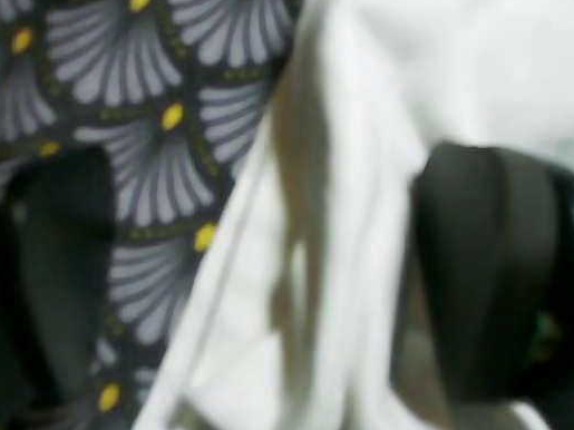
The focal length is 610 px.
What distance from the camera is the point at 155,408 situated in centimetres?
12.5

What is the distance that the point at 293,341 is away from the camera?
0.12 m

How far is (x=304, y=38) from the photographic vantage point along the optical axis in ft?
0.42

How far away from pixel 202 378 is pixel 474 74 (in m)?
0.08

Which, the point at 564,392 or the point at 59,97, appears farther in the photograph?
the point at 59,97

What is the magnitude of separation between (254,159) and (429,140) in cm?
3.6

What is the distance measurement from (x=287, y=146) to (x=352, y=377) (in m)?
0.05

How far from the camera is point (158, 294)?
128 millimetres

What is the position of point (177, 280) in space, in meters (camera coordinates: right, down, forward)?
(-0.023, 0.014, 0.128)

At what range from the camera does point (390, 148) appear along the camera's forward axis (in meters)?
0.12

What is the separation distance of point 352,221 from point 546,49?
58 millimetres

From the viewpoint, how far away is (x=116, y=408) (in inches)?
4.96

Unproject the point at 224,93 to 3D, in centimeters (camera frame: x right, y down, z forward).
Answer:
(-1.4, -2.6, 13.0)

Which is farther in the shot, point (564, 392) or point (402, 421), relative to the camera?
point (402, 421)

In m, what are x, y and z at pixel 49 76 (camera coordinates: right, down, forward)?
(-0.052, -0.030, 0.132)

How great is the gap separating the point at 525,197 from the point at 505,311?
15 mm

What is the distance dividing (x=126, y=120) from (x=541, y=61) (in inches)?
3.48

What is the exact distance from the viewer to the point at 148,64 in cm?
13.1

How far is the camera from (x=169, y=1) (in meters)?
0.13

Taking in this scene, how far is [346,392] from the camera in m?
0.12
